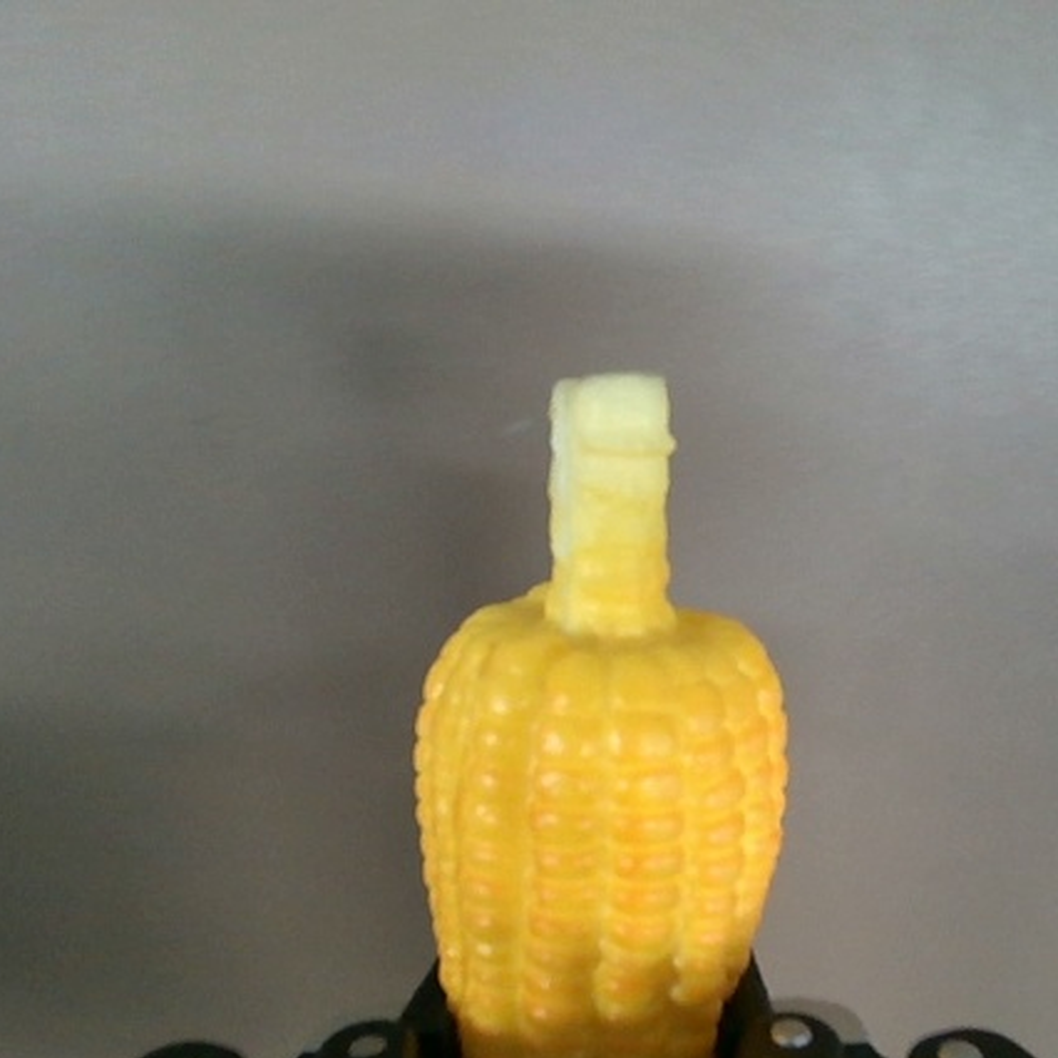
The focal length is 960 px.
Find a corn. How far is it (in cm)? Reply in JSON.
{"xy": [602, 731], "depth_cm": 11.5}
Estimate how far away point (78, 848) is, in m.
0.29
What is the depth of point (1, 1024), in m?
0.31
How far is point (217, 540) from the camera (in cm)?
25.5
